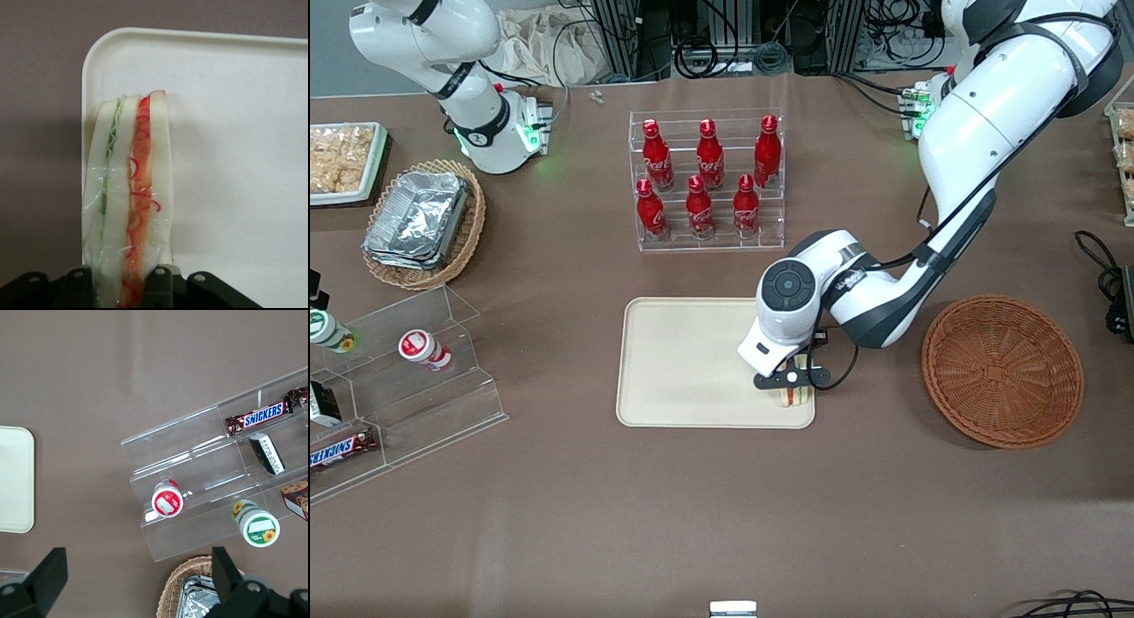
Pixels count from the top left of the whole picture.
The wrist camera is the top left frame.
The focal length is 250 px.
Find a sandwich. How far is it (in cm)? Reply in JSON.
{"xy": [127, 192], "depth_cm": 12.9}
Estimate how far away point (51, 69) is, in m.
0.191
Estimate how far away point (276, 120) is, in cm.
18.5
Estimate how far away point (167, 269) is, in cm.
11.1
